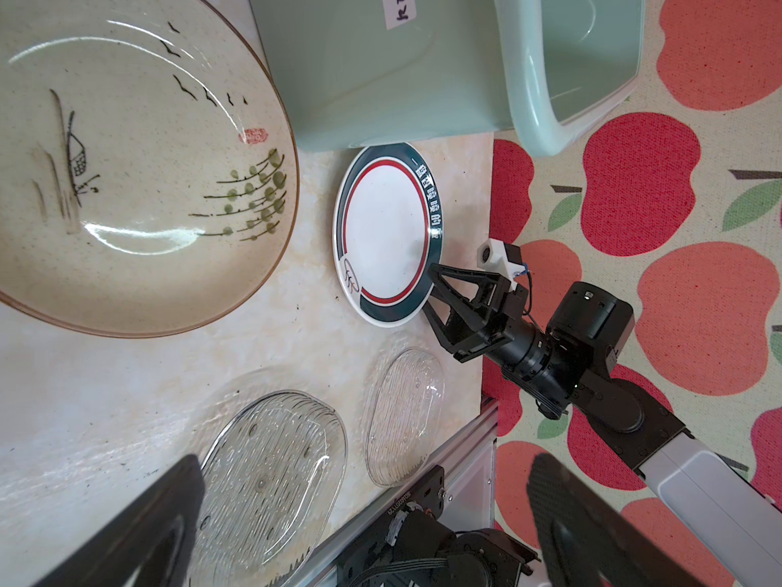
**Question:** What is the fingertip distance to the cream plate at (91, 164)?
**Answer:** 0.202 m

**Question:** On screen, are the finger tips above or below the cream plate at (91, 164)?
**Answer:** below

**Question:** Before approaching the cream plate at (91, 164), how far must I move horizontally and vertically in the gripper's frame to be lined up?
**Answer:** 0.145 m left, 0.055 m up

